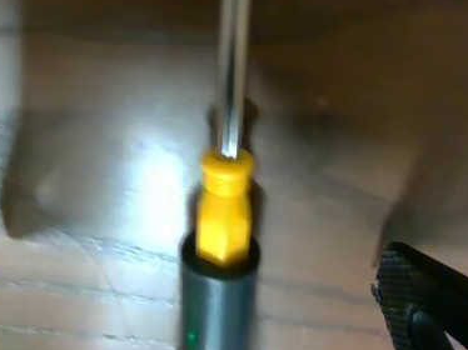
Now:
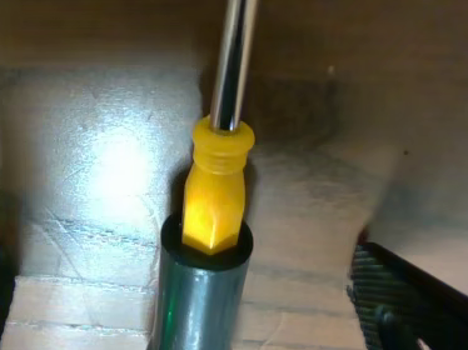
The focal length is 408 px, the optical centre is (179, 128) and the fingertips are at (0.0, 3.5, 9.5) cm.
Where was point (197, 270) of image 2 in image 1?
[210, 280]
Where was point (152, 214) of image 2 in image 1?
[174, 233]
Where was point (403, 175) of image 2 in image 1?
[401, 194]
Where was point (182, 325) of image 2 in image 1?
[202, 334]
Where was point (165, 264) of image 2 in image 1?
[185, 276]
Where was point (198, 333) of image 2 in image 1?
[216, 340]
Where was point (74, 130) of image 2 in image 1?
[106, 162]
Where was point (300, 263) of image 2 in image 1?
[313, 278]
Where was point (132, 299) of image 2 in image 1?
[160, 311]
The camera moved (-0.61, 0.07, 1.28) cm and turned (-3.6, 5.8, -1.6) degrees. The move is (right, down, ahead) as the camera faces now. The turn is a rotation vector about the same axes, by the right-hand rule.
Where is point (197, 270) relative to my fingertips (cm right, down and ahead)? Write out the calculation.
In image 1: (210, 280)
Lens distortion: small
Without the rotation = (210, 280) rotated by (3.6, -5.8, 1.6) degrees = (165, 251)
Disparity in x = 165 − 197 = -32 px
Pixels from centre = 165 − 179 = -14 px
Depth = (focal length × move right − pixels from centre × move ahead) ÷ disparity = (408 × (-0.61) − (-14) × 1.28) ÷ (-32) = (-248.88 − (-17.92)) ÷ (-32) = -230.96 ÷ (-32) = 7.2 cm
Right of the camera = (x − centre x) × depth ÷ focal length = (197 − 179) × 7.2 ÷ 408 = 0.3 cm
Down from the camera = (y − centre y) × depth ÷ focal length = (270 − 128) × 7.2 ÷ 408 = 2.5 cm
From the fingertips = (right, down, depth) − fingertips = (0.3, 2.5, 7.2) − (0.0, 3.5, 9.5) = (0.3, -1.0, -2.3) cm
If I closed now, would that point be between the fingertips? maybe
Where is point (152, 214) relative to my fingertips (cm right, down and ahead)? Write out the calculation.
In image 1: (174, 233)
Lens distortion: small
Without the rotation = (174, 233) rotated by (3.6, -5.8, 1.6) degrees = (130, 206)
Disparity in x = 130 − 152 = -22 px
Pixels from centre = 130 − 179 = -49 px
Depth = (focal length × move right − pixels from centre × move ahead) ÷ disparity = (408 × (-0.61) − (-49) × 1.28) ÷ (-22) = (-248.88 − (-62.72)) ÷ (-22) = -186.16 ÷ (-22) = 8.5 cm
Right of the camera = (x − centre x) × depth ÷ focal length = (152 − 179) × 8.5 ÷ 408 = -0.6 cm
Down from the camera = (y − centre y) × depth ÷ focal length = (214 − 128) × 8.5 ÷ 408 = 1.8 cm
From the fingertips = (right, down, depth) − fingertips = (-0.6, 1.8, 8.5) − (0.0, 3.5, 9.5) = (-0.6, -1.7, -1.0) cm
If I closed now, would that point be between the fingertips? no
